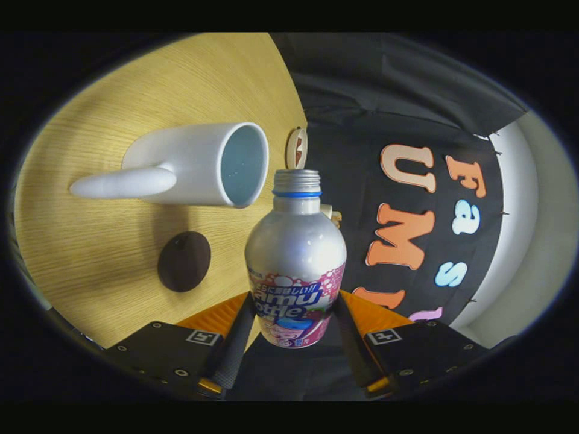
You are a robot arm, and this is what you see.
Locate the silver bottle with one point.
(297,253)
